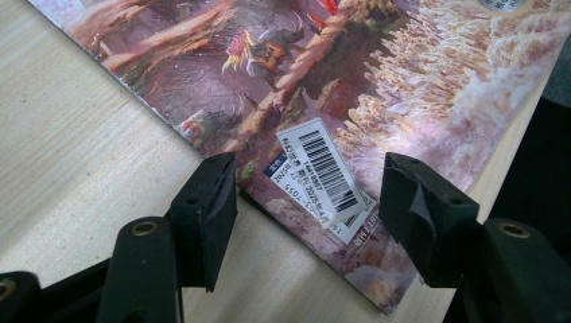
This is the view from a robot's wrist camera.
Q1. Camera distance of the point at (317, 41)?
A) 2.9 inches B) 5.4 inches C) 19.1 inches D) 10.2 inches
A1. B

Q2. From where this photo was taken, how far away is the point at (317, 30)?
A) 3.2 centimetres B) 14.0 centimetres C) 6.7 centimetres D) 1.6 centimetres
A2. B

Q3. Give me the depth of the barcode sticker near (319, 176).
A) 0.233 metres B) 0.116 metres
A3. B

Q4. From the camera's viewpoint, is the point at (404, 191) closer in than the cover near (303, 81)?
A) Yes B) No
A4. A

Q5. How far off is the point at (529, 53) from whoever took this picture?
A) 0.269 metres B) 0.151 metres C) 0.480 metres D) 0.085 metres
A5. B

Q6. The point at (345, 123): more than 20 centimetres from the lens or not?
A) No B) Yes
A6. A

